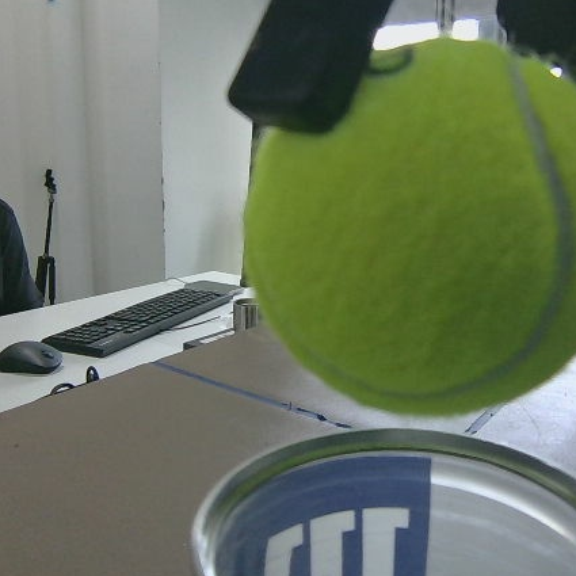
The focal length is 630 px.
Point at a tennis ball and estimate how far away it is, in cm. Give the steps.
Position in the image: (437, 240)
Opposite edges: (352, 104), (549, 377)
Apparent size = sqrt((549 - 352)^2 + (377 - 104)^2) = 337 px
Physical size ≈ 8.4 cm
Distance from the camera = focal length * physical size / apparent size = 630 * 8.4 / 337 = 15.7 cm
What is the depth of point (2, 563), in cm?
41.1
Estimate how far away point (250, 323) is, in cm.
100.1
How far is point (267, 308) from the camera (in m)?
0.17
